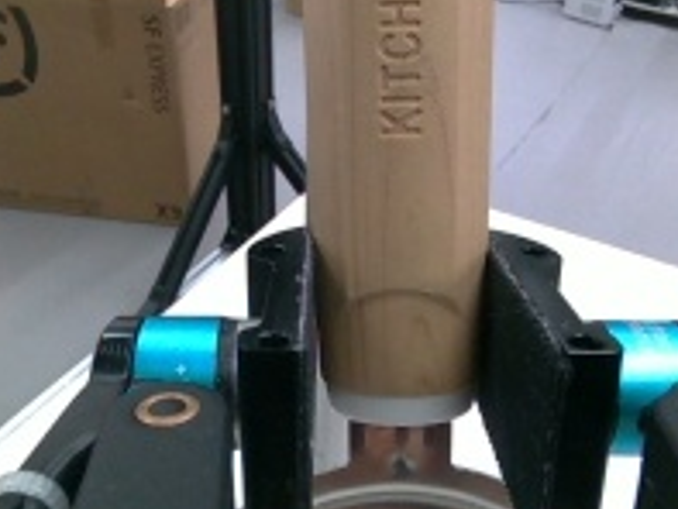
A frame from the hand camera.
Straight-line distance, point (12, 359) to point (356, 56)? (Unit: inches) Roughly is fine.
57 in
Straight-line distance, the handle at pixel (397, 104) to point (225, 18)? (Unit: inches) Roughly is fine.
53 in
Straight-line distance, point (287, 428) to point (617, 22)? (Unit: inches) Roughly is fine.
129 in
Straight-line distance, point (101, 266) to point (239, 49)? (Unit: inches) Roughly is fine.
22 in
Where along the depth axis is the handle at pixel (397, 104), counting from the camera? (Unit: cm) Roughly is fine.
9 cm
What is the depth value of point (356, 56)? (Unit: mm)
86 mm
